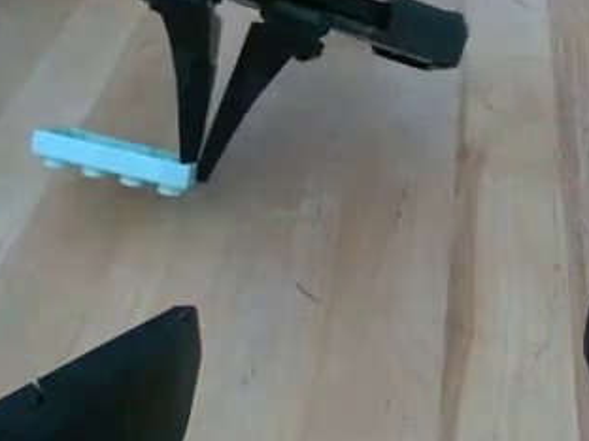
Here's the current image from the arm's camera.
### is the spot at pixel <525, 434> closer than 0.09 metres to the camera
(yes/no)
no

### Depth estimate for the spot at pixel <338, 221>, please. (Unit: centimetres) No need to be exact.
26 centimetres.

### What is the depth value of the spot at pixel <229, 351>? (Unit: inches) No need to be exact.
Roughly 9 inches.

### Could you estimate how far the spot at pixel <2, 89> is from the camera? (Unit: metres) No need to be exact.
Roughly 0.33 metres from the viewpoint.

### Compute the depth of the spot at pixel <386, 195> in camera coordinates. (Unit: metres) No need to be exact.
Roughly 0.27 metres from the viewpoint.

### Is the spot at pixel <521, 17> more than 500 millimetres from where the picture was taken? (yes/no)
no

